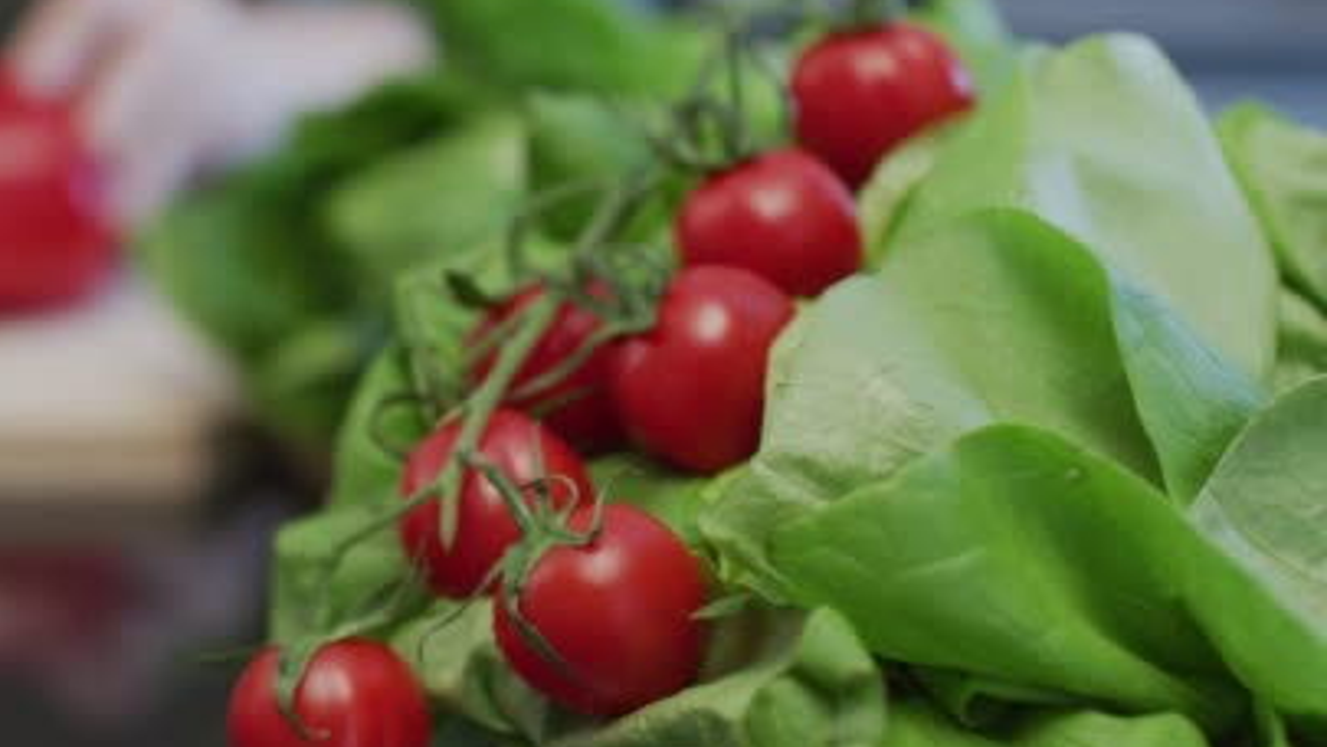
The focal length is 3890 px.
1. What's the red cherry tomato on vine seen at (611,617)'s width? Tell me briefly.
3.0 cm wide.
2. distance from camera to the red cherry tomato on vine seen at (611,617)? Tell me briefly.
It's 56.7 cm away.
